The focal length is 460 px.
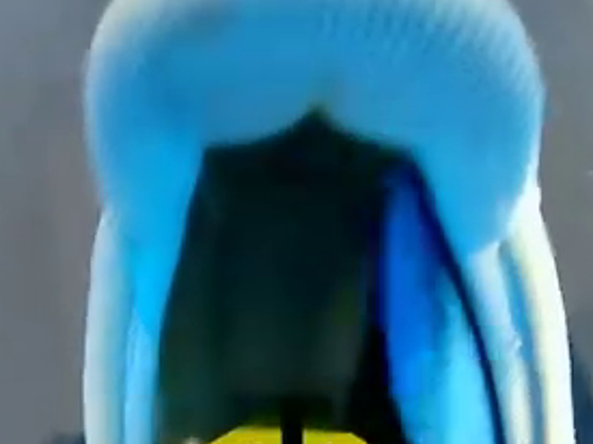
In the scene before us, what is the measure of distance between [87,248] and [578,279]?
17.9cm

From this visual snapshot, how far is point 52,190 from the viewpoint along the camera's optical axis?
0.149 metres

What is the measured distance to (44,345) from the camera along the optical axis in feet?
0.448

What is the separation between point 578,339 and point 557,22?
0.475ft

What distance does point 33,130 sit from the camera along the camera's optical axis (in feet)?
0.508

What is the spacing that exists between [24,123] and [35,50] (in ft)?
0.119

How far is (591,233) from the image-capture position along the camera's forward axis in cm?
15.3

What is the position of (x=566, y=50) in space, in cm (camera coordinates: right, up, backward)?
(12.4, 8.0, -17.4)

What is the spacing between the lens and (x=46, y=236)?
14.6cm

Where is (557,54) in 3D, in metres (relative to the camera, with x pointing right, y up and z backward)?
(0.118, 0.076, -0.172)

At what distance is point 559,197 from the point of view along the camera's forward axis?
0.155 meters

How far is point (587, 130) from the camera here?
0.537ft

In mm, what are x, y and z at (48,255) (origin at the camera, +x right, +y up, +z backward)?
(-87, -11, -144)

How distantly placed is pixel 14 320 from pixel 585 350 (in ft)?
0.689

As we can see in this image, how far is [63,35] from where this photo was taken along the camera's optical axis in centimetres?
16.6

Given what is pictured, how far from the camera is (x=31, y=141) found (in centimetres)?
15.4
